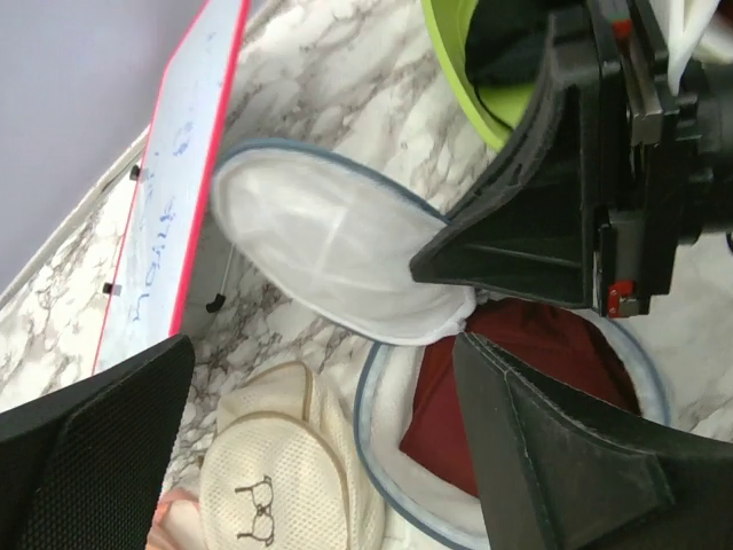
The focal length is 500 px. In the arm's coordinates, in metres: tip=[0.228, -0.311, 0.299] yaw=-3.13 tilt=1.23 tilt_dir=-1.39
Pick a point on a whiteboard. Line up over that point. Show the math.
Whiteboard: at (155, 264)
Where the gripper would land: (488, 404)
Offset right in the picture ≈ -0.241 m
Offset up in the picture ≈ 0.116 m
Picture right, in the arm's axes = (cos(yaw), sin(yaw)) = (cos(-3.13), sin(-3.13)) = (-1.000, -0.012)
Picture up, in the arm's axes = (-sin(yaw), cos(yaw)) = (0.012, -1.000)
Move = offset right × picture right + offset up × picture up = -0.241 × (-1.000, -0.012) + 0.116 × (0.012, -1.000) = (0.242, -0.113) m
Target = tip + move = (0.228, -0.311) + (0.242, -0.113) = (0.470, -0.424) m
Distance to move = √(0.242² + (-0.113)²) = 0.267 m
Lined up to begin with (within 0.02 m)? 0.267 ≥ 0.02, so no
